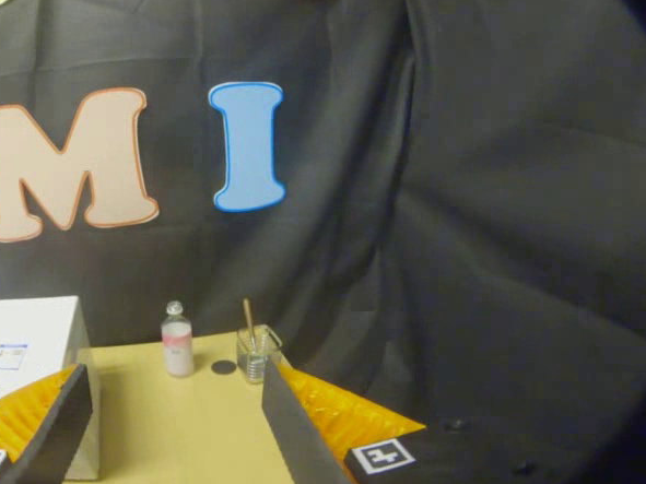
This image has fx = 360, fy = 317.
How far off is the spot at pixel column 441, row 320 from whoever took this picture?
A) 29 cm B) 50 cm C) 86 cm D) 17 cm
C) 86 cm
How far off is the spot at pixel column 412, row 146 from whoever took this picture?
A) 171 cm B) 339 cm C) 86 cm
C) 86 cm
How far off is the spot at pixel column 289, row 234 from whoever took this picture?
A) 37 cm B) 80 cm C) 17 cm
B) 80 cm
